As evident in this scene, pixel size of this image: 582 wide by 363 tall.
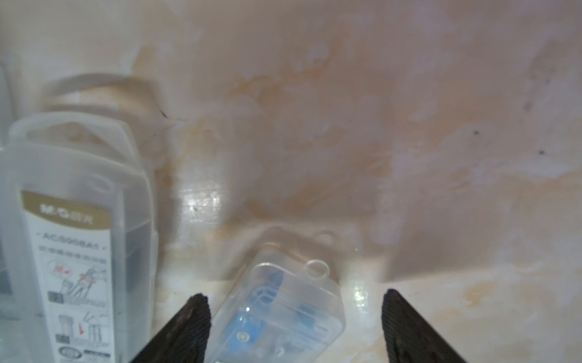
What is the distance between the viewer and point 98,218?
74 mm

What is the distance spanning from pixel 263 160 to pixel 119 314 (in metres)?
0.077

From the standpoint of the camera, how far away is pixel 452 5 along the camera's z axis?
61mm

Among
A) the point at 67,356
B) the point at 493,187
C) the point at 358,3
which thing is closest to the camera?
the point at 358,3

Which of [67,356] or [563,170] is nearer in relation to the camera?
[563,170]

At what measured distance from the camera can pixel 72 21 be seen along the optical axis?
0.217ft

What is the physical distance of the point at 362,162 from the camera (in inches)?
3.16

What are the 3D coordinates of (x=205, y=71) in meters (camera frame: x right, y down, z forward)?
(-0.025, -0.031, 0.070)

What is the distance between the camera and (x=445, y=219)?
8.9 centimetres

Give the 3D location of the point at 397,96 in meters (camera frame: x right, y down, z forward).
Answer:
(0.033, -0.024, 0.071)

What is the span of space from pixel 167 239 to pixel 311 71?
81mm

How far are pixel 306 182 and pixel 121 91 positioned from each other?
64 mm

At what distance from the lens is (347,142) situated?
0.255 feet

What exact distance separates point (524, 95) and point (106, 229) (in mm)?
133

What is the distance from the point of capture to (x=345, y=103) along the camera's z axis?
0.073 meters

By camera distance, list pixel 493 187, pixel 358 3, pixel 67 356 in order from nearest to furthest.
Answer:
pixel 358 3 → pixel 493 187 → pixel 67 356

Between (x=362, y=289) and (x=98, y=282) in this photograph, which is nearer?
(x=98, y=282)

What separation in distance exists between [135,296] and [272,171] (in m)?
0.069

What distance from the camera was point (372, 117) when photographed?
7.4cm

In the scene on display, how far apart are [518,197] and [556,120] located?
2.6 centimetres

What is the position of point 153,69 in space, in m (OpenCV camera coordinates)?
(-0.041, -0.031, 0.071)

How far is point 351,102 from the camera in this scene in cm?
7.2

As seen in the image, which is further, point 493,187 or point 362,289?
point 362,289
